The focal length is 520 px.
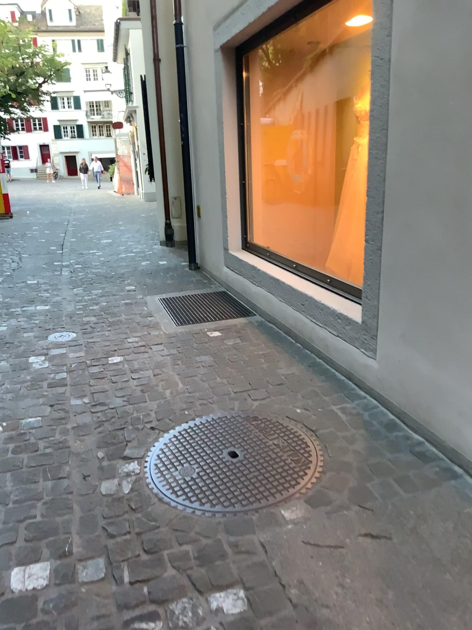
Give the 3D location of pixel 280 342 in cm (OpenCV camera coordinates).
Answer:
(30, 23, 347)

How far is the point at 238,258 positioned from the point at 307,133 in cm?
147

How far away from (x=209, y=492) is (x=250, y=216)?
317 centimetres

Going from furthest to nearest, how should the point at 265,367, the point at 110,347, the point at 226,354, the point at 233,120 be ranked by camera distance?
the point at 233,120
the point at 110,347
the point at 226,354
the point at 265,367

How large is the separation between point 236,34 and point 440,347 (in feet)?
10.5

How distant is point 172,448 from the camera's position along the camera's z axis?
7.37 ft

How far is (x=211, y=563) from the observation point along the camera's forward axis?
5.23 ft

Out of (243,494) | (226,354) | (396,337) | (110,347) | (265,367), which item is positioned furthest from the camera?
(110,347)

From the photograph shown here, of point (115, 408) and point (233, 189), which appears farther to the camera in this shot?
point (233, 189)

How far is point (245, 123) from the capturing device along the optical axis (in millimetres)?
4477

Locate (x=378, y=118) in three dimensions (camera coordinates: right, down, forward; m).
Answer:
(0.61, -0.81, 2.22)

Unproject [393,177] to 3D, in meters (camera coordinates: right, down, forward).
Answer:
(0.66, -0.55, 2.19)

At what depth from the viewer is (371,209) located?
2357mm

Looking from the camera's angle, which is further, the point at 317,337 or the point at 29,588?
the point at 317,337

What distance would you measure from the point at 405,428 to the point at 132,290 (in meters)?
3.19

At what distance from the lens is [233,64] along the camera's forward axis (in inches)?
173

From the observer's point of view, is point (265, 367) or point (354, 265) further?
point (354, 265)

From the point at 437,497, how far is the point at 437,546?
252 millimetres

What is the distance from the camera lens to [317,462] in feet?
6.82

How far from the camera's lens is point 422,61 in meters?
1.92

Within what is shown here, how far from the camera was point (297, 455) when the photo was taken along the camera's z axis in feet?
7.04

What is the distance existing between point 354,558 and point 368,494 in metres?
0.33

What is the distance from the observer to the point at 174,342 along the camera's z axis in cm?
354
